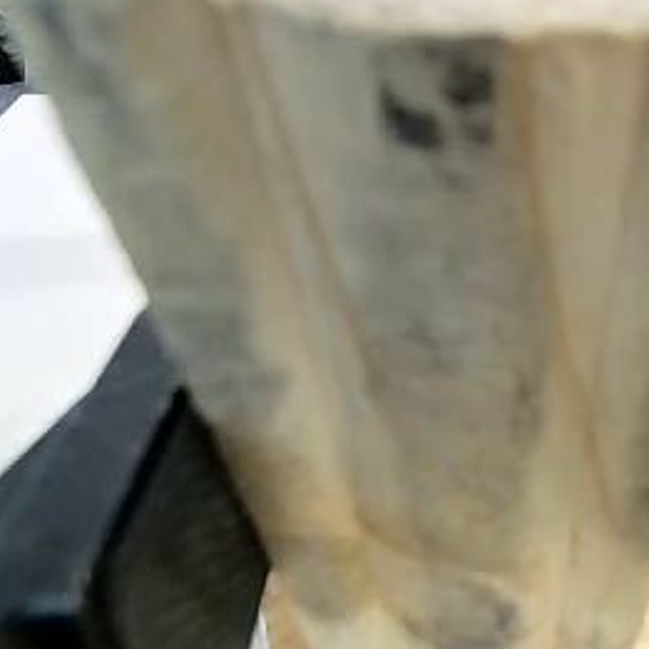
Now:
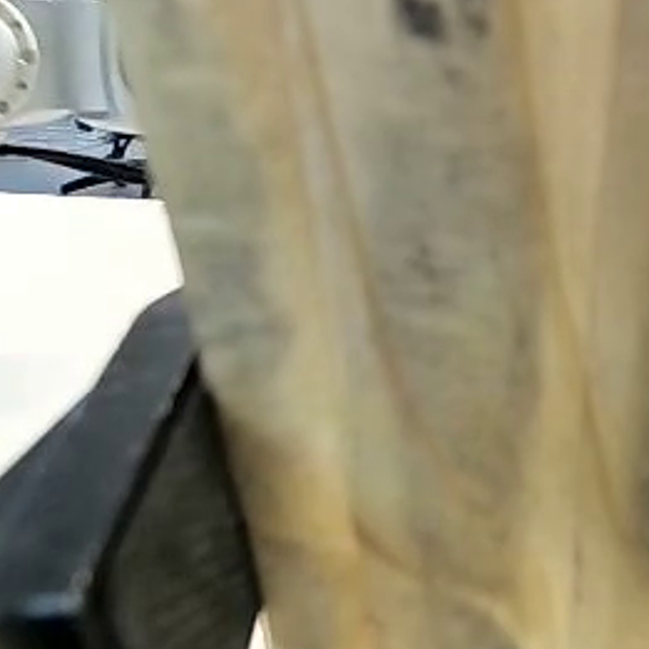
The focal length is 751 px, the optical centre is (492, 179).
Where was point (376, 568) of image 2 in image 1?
moved
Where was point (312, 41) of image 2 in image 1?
moved
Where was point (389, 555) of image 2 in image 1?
moved
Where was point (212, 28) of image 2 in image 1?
moved
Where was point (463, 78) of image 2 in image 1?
moved
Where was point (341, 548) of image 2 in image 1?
moved
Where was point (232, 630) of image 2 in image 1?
on the gripper
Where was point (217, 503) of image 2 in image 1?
on the gripper
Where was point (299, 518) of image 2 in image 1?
moved
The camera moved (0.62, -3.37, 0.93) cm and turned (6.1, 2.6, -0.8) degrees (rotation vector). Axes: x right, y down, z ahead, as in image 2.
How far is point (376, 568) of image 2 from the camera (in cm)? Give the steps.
Same point in image 1: it moved, so can't triangulate
Depth by eye ≈ 6.9 cm
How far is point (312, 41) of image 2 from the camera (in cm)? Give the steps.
Same point in image 1: it moved, so can't triangulate
Depth by eye ≈ 5.7 cm
